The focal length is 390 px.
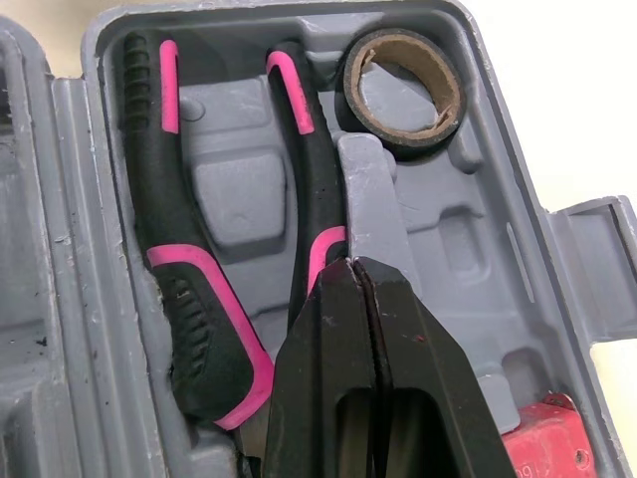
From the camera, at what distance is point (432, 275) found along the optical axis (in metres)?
0.120

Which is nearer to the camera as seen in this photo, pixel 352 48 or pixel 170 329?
pixel 170 329

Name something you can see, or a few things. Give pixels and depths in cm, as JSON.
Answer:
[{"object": "brown tape roll", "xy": [403, 84], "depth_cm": 12.9}, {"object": "red tape measure", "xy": [541, 448], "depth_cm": 10.3}]

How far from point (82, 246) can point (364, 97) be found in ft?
0.299

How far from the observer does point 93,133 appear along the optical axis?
10.0cm

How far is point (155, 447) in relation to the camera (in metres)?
0.088

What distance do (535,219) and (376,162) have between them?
52mm

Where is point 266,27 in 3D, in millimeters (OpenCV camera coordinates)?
(-16, -63, 115)

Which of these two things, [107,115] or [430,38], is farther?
[430,38]

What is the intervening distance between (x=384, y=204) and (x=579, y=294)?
63 millimetres

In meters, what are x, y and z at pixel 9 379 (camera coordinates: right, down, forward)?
(-0.075, 0.034, 0.092)

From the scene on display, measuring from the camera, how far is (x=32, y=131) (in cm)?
9.2

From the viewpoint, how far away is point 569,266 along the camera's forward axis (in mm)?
114

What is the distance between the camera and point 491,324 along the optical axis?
12.0 cm

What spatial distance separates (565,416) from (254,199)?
0.107 meters

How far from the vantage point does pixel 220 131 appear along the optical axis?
0.383ft

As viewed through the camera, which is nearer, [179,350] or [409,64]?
[179,350]

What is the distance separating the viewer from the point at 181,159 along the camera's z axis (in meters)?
0.101
